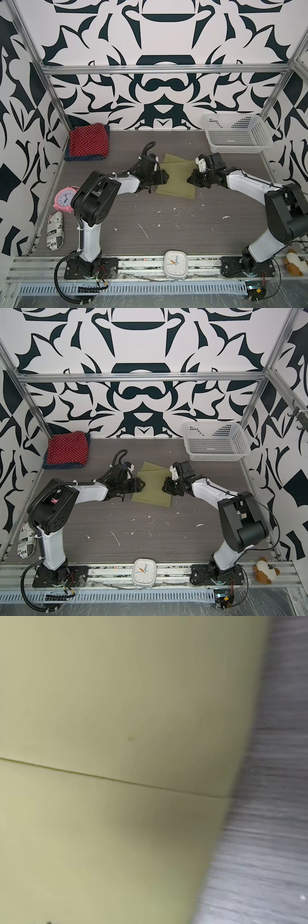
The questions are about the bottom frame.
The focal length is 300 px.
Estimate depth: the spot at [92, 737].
14.6 centimetres
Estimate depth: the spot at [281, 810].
14.4 centimetres
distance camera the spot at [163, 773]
14.5 centimetres
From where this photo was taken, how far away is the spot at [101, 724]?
14.5 centimetres
